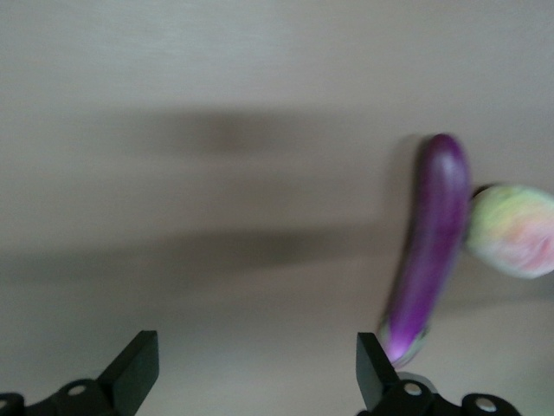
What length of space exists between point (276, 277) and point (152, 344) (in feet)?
0.526

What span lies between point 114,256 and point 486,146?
0.325 m

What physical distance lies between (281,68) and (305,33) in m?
0.028

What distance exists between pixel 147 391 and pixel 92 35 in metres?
0.207

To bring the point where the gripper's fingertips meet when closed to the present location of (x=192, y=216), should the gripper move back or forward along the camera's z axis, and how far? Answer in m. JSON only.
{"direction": "forward", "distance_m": 0.098}

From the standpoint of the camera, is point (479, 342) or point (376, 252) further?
point (479, 342)

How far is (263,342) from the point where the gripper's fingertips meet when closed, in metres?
0.169

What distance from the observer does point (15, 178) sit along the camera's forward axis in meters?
0.229

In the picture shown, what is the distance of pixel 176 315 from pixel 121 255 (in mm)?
72

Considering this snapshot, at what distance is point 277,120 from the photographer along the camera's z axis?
248 mm

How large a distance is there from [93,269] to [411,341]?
28.9cm

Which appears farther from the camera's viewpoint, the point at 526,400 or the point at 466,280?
the point at 526,400

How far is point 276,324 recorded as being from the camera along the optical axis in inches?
12.45

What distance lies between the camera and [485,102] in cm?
27.5

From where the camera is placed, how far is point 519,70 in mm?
270

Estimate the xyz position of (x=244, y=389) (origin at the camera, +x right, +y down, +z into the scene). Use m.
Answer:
(-0.036, 0.180, 0.338)

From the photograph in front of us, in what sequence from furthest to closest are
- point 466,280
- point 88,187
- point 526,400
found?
1. point 526,400
2. point 466,280
3. point 88,187

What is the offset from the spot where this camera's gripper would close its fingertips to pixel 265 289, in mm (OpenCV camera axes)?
(-2, 7, 135)

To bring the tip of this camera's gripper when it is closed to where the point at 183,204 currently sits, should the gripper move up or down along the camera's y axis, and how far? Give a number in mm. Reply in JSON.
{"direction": "up", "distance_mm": 67}

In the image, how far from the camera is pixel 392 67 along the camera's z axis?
0.250 meters

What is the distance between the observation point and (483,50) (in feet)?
0.848

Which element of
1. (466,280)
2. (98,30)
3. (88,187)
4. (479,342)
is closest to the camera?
(98,30)

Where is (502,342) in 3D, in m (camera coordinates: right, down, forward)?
(0.262, 0.154, 0.391)

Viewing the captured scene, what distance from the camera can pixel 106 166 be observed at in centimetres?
23.7

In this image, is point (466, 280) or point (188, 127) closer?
point (188, 127)

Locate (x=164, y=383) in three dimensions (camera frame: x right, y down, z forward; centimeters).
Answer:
(-10.9, 16.3, 31.6)

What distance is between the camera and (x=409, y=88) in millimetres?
259
